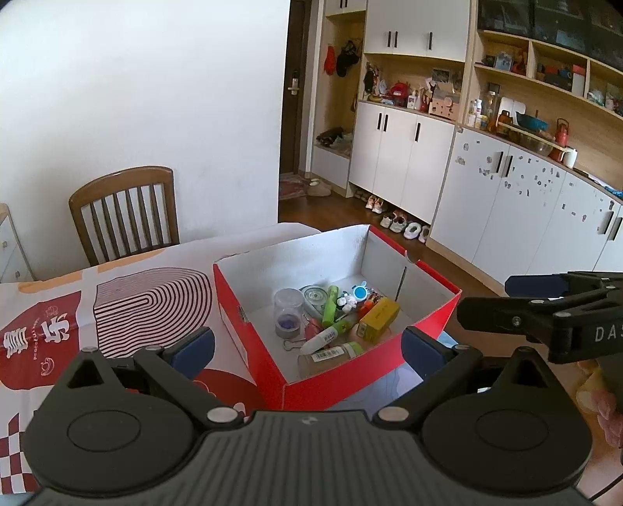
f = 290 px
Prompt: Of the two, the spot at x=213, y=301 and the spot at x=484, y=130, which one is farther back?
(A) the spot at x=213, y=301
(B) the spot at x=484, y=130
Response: (B) the spot at x=484, y=130

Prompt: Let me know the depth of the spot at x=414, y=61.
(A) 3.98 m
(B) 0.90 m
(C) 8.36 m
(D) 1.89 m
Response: (D) 1.89 m

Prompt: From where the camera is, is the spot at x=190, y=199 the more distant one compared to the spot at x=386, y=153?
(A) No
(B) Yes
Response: (A) No

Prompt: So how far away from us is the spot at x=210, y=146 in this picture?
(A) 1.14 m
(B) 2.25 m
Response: (A) 1.14 m

